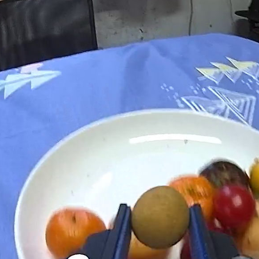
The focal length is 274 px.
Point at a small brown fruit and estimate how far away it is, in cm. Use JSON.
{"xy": [160, 217], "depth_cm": 10.9}
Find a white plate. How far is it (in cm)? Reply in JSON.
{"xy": [114, 166], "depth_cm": 27.5}
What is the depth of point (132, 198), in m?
0.247
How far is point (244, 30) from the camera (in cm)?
157.4
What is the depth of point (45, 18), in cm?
92.8
